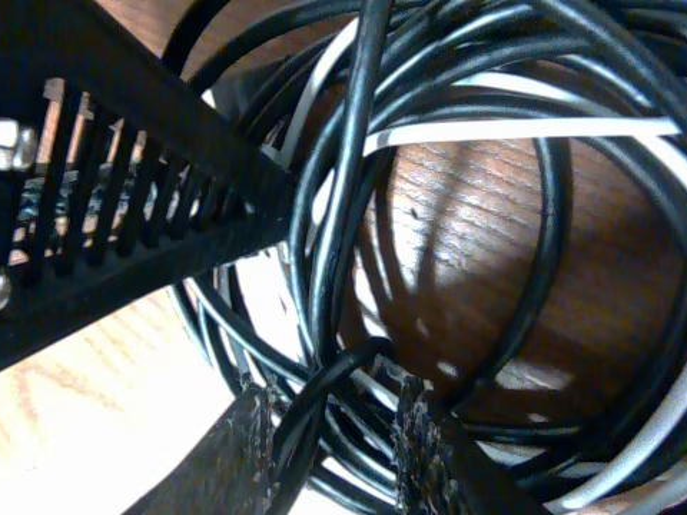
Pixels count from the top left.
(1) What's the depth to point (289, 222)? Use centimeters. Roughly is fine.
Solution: 11 centimeters
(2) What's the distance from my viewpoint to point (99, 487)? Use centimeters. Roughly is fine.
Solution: 19 centimeters
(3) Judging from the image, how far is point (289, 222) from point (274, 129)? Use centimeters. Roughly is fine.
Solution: 3 centimeters
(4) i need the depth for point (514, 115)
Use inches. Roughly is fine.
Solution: 4 inches
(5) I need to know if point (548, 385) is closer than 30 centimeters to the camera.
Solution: yes
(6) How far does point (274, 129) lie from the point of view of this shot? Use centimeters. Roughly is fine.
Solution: 12 centimeters
